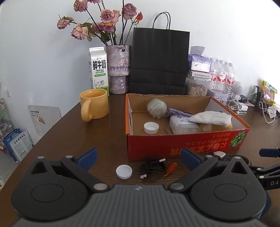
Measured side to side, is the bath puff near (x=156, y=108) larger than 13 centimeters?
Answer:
Nope
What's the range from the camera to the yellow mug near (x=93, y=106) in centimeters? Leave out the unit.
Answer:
38.7
